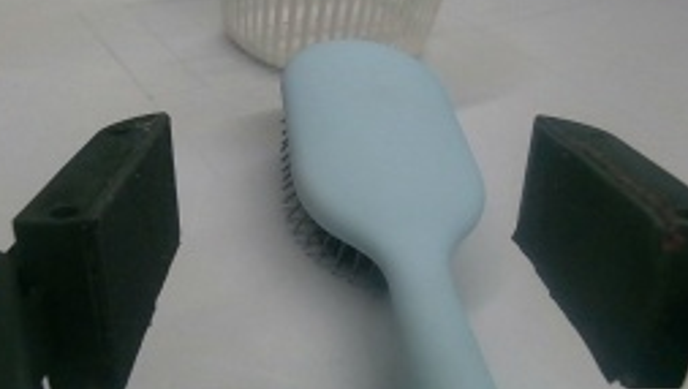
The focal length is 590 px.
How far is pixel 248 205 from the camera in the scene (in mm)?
237

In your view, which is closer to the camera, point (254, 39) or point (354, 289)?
point (354, 289)

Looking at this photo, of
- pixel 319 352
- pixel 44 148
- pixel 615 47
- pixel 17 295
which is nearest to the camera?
pixel 17 295

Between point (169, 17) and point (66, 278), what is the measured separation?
313 mm

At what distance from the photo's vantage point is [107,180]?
82 mm

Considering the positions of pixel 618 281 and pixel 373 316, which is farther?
pixel 373 316

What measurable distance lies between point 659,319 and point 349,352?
12.2cm

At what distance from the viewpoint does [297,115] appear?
224mm

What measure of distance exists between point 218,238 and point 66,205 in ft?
0.478

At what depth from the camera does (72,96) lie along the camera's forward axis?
0.274 meters

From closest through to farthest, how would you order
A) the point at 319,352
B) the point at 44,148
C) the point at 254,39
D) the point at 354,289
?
the point at 319,352 < the point at 354,289 < the point at 44,148 < the point at 254,39

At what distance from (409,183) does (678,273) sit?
0.428 feet

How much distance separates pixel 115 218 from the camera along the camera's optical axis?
7.9cm

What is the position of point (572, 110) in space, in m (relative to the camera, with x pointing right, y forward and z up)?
(0.131, 0.346, 0.049)

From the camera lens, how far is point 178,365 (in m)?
0.176

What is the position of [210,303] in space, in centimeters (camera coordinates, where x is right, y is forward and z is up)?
(-4.5, 19.6, -3.6)

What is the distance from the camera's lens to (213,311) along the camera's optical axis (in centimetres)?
19.4

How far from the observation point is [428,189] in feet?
0.678

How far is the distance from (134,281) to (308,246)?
0.140 m

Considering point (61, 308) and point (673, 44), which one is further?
point (673, 44)

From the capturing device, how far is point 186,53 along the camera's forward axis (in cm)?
32.5

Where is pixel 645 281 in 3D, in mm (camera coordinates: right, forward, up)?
(41, 81, -12)

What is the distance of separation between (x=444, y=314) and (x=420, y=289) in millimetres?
11
